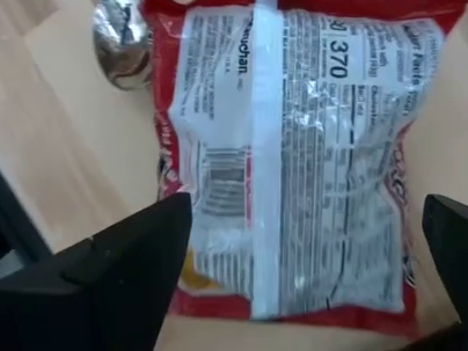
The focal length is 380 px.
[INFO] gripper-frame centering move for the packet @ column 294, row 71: left by 0.4 cm / up by 3.5 cm
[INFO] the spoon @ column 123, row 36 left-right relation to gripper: left
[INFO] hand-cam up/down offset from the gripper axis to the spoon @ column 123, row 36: up by 4.2 cm
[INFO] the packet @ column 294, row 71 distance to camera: 12.3 cm
